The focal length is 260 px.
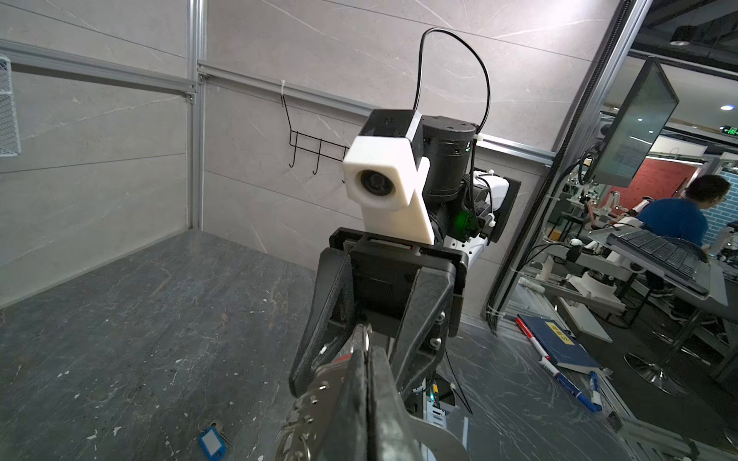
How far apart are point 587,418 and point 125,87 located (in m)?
1.26

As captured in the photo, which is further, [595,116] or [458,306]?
[595,116]

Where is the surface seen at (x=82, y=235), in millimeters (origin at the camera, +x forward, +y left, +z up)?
(591, 658, -37)

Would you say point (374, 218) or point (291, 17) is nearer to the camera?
point (374, 218)

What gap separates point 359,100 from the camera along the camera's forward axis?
2.320 ft

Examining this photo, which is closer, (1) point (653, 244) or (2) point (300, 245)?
(1) point (653, 244)

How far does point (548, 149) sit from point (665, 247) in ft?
1.01

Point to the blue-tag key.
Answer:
(211,441)

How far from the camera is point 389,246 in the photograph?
0.18 metres

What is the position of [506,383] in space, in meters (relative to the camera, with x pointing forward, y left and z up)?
(0.596, -0.317, -0.357)

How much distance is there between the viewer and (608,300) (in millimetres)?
1031

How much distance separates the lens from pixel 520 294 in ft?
3.25

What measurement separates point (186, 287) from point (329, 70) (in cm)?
63.5

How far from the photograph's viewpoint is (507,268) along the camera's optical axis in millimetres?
729

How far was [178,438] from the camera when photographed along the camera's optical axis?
1.212 ft

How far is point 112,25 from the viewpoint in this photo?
1.797ft

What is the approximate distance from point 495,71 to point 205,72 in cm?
79.2

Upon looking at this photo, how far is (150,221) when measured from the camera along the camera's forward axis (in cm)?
74.4
